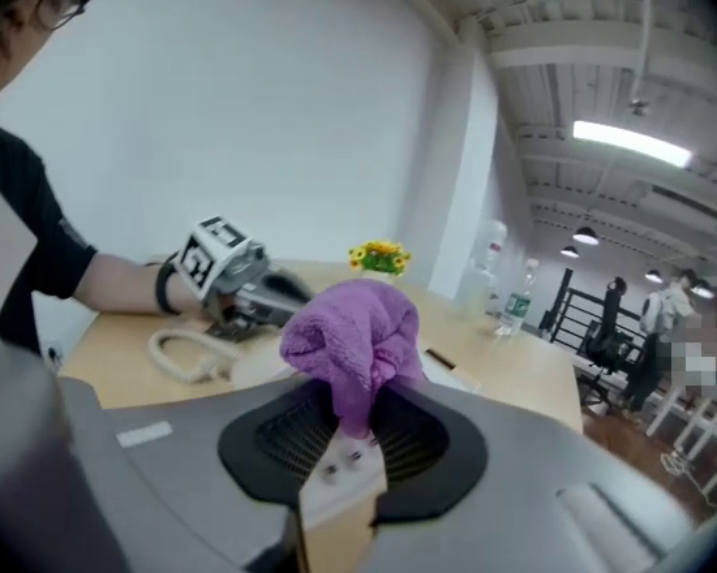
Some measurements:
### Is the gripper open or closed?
The gripper is closed on the fuzzy material between its fingers.

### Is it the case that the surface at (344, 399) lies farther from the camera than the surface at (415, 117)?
No

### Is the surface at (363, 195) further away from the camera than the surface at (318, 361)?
Yes

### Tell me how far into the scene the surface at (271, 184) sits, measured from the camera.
Roughly 737 mm from the viewpoint.

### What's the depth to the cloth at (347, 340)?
About 84 mm.

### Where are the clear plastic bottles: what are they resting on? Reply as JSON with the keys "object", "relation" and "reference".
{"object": "clear plastic bottles", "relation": "on", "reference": "wooden table"}

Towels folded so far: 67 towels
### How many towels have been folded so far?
67 towels

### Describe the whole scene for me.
A wrist-level camera looks across a light wooden table in a bright room with white walls, with a fuzzy purple cloth at the black gripper fingers. A person in a dark top reaches in from the left near a device with black-and-white markers, and yellow flowers and clear bottles stand further back. On the right, the room opens out to hanging lamps, a chair and a person in the background.

